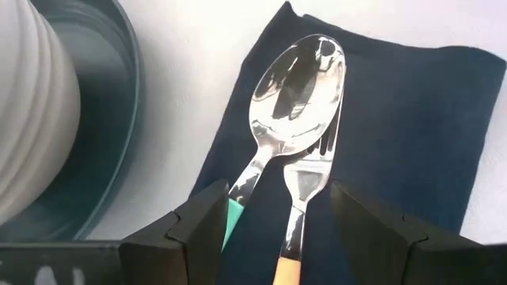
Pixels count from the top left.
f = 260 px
Q1. remaining gripper advance to the dark navy folded napkin near 412,134? [cm] Answer in JSON.
A1. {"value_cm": 2.1}

Q2. What left-right and up-down translation of the end effector aligns it with the teal-handled spoon near 297,75, leaving depth alone? [cm] Answer in JSON. Use signs: + is right and down.
A2. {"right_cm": 1.2, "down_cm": -4.2}

Q3. How far should you strafe to line up with the dark navy folded napkin near 412,134? [cm] Answer in JSON. Positive means right.
A3. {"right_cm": 6.5}

Q4. my fingertips and the orange-handled fork near 305,186, less than 6 centimetres apart? Answer in JSON.
A4. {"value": true}

Q5. What is the projected distance from the fingertips to the teal-handled spoon near 297,75 along the approach direction? [cm] Answer in JSON.
A5. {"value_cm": 4.4}

